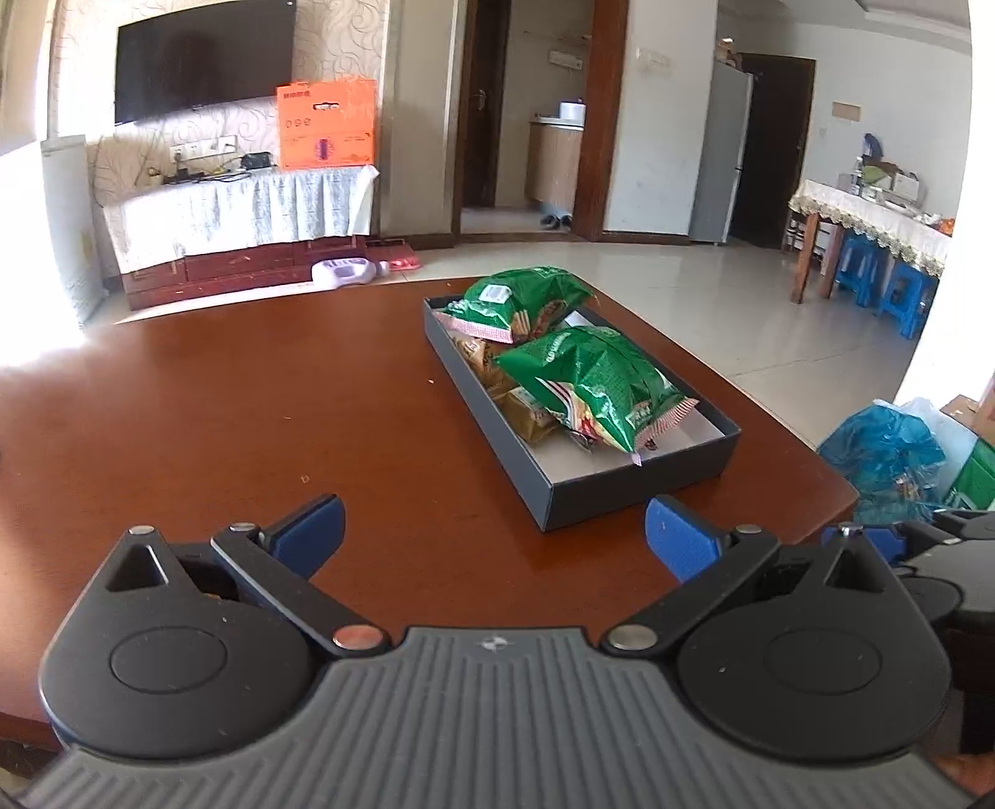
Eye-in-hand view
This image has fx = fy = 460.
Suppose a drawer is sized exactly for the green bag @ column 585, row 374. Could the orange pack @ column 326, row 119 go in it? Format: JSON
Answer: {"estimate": "no"}
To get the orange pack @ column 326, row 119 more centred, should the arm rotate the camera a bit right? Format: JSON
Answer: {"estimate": "no"}
